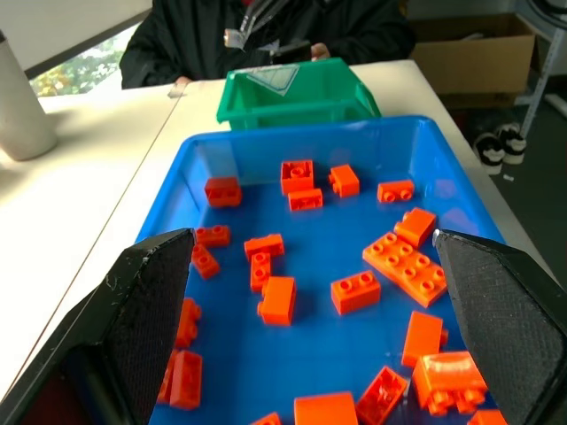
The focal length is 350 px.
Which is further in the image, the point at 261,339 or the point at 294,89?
the point at 294,89

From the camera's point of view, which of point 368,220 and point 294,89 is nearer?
point 368,220

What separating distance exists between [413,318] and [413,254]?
58mm

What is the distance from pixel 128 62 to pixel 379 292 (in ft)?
2.80

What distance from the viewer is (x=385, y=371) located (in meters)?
0.20

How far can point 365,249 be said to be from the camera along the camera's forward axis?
10.54 inches

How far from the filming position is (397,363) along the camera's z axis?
209 mm

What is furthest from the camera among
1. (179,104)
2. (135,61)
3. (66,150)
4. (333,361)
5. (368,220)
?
(135,61)

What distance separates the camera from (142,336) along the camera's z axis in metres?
0.07

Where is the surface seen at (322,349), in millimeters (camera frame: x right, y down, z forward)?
(25, 87, 223)

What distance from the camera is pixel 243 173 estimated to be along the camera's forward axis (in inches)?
13.99

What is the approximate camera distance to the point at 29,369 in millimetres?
53

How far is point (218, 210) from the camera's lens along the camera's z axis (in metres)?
0.34

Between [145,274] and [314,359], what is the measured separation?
17.6 cm

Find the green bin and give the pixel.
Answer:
[298,102]

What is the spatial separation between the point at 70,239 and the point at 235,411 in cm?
24.6

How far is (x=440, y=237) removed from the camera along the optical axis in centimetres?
9.9

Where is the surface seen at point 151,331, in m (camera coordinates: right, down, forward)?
(-0.026, 0.024, 0.070)
